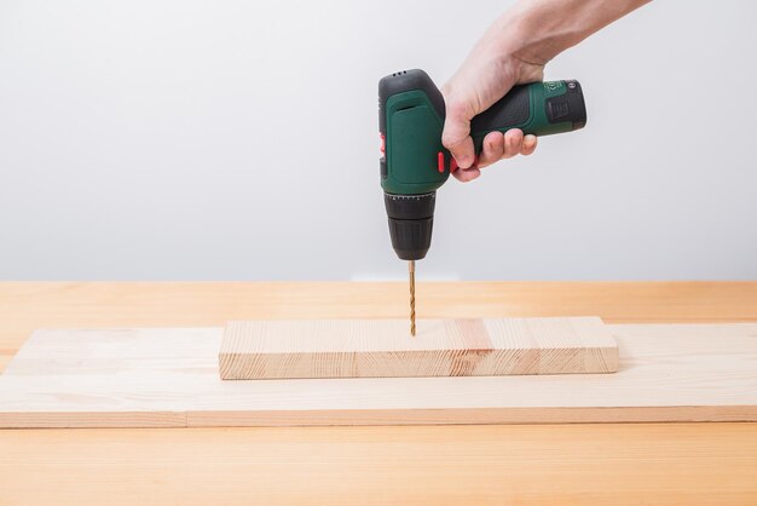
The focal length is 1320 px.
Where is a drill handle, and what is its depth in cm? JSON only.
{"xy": [533, 110], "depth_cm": 121.0}
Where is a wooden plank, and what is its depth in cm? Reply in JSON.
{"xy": [419, 350], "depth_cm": 116.3}
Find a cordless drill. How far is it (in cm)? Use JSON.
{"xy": [427, 151], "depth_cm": 117.9}
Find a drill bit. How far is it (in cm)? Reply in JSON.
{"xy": [411, 295], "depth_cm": 120.9}
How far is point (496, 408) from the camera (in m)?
1.109
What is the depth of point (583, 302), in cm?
135.0
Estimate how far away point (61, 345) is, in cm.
121.3
